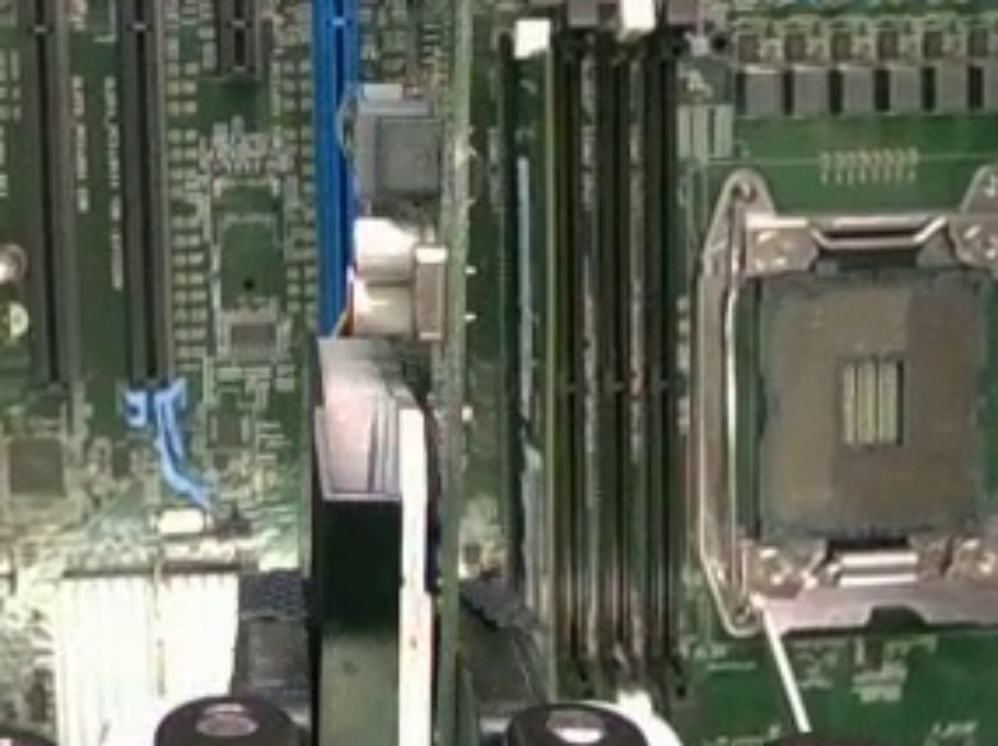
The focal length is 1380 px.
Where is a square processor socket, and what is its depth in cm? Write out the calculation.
Position in the image: (870, 355)
Endpoints: (880, 271), (880, 541)
Span in pixels = 541 - 271 = 270 px
Physical span ≈ 6.0 cm
Depth = focal length * physical span / span in pixels = 1380 * 6.0 / 270 = 30.7 cm
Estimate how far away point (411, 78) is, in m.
0.29
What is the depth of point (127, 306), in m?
0.29
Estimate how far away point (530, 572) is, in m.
0.30
